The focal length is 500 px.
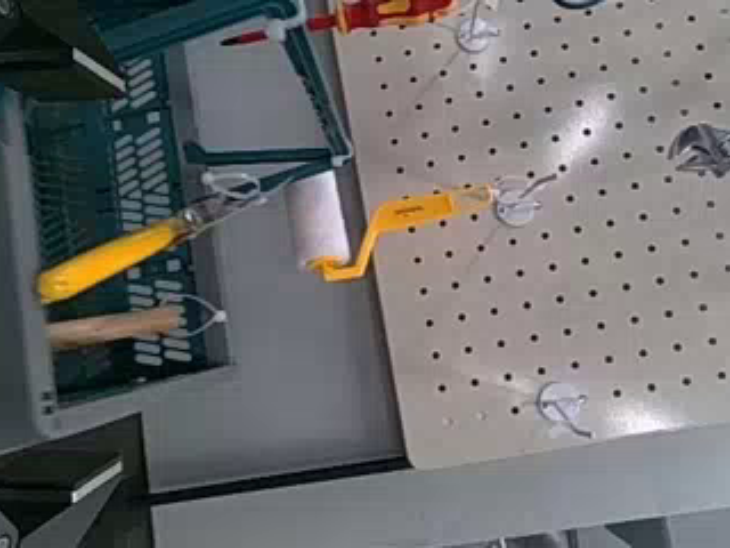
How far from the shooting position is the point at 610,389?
1.372 ft

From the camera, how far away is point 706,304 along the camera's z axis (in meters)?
0.419

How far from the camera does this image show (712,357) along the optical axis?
0.413 m

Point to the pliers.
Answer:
(117, 259)

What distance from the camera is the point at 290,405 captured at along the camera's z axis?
0.474 m

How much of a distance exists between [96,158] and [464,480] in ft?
1.354

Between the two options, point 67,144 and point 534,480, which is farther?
point 534,480

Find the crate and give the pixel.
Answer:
(3,275)

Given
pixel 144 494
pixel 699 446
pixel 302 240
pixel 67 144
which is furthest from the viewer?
pixel 144 494

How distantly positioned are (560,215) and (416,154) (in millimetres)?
142

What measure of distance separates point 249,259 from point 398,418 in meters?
0.215

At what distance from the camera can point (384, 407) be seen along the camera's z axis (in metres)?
0.463

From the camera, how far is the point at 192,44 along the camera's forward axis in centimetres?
54.5

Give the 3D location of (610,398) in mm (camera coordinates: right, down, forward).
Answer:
(208, 106, 417)

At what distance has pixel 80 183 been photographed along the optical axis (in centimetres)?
38.9

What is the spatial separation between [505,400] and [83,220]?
0.377m

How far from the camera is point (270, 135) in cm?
52.1

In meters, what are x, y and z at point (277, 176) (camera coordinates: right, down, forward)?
(-0.066, -0.073, 0.372)
